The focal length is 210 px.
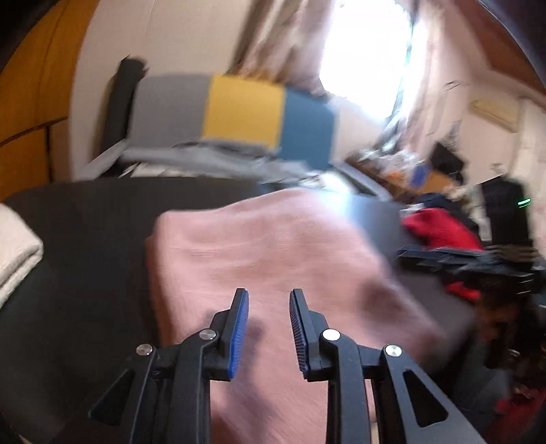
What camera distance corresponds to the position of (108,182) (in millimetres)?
376

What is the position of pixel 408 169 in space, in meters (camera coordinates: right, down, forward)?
(1.158, -0.567, 1.402)

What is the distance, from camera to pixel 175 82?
2.401 ft

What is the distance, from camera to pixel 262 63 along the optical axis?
0.855 metres

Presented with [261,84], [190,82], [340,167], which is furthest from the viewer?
[340,167]

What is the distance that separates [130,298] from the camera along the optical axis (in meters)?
0.185

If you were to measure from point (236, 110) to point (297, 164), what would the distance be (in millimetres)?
403

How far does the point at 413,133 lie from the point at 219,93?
160.2cm

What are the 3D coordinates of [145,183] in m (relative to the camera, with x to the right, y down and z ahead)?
(-0.278, -0.122, 0.401)

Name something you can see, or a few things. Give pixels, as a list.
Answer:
- pink garment (273, 253)

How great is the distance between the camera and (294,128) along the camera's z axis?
1.012 m

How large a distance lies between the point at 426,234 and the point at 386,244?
184 millimetres

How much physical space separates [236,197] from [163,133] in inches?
27.80

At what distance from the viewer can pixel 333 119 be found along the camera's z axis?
1.080 meters

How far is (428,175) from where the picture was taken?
174.2cm

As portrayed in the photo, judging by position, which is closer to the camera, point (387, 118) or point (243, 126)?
point (243, 126)

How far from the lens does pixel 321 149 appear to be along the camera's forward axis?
1119mm

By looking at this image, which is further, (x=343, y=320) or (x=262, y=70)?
(x=262, y=70)
